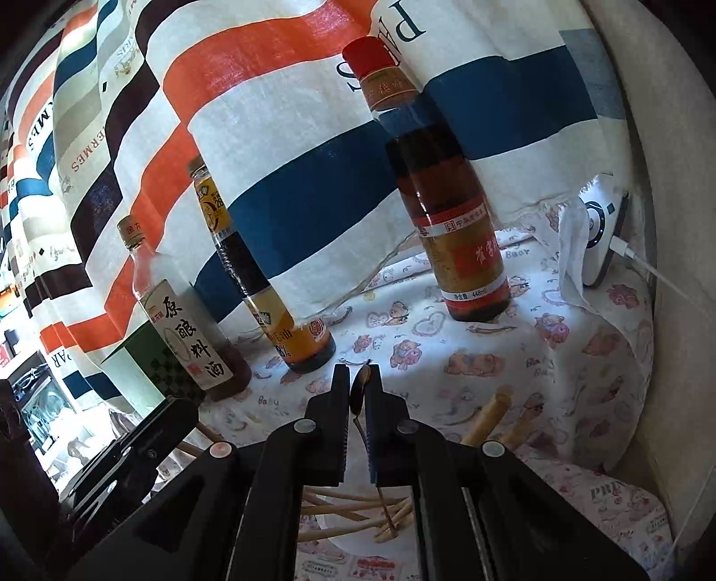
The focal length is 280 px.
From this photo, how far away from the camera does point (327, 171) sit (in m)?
0.181

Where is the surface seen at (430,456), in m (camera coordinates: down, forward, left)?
(0.041, 0.063, -0.019)

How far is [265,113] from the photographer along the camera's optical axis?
0.152 metres

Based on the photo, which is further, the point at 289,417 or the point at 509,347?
the point at 289,417

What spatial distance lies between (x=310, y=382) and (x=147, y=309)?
211 mm

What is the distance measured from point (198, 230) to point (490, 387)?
331mm

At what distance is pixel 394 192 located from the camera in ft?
0.712

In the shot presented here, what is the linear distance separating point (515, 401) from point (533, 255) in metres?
0.150

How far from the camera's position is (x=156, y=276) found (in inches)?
9.53

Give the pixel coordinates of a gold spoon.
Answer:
(358, 396)

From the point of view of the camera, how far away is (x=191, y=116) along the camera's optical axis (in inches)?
5.50

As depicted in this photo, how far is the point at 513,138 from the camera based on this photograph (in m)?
0.135

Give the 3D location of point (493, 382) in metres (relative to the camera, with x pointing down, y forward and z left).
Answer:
(0.066, 0.199, -0.111)

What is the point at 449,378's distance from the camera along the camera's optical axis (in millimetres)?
206

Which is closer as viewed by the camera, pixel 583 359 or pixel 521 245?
pixel 583 359

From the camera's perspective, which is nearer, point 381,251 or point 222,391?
point 381,251

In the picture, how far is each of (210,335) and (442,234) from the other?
0.266 metres

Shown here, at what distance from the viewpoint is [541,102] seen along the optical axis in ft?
0.395
